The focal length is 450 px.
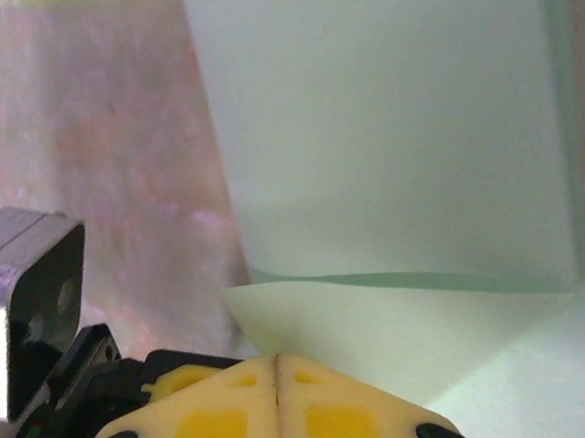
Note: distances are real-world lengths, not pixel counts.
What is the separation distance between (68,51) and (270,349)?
0.562 ft

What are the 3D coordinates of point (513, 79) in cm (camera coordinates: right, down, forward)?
(4.2, -2.7, 8.7)

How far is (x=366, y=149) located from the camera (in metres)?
0.114

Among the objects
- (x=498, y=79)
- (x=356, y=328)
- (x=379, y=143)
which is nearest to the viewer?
(x=498, y=79)

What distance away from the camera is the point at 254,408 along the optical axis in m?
0.071

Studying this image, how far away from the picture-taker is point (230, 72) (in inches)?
5.47

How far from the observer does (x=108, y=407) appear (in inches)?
5.52

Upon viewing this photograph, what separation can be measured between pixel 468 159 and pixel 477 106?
0.011 metres

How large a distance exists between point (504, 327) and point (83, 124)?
20.7cm

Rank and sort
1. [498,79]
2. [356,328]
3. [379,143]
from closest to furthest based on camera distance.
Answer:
[498,79], [379,143], [356,328]

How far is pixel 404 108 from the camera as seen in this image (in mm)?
104

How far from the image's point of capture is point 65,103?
9.06 inches

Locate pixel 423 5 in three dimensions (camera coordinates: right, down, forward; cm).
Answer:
(2.8, -4.5, 9.4)

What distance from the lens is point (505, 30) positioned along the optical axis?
86 mm

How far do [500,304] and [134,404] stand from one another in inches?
4.28

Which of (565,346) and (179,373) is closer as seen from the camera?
(565,346)

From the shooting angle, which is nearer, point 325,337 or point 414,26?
point 414,26

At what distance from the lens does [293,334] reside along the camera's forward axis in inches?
6.11

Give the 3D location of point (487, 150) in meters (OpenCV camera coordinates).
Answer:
(0.040, -0.014, 0.095)

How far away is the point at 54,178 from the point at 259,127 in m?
0.195

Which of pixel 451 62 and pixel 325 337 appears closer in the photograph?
pixel 451 62

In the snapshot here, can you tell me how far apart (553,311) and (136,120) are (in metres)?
0.161

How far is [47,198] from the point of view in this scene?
292 mm
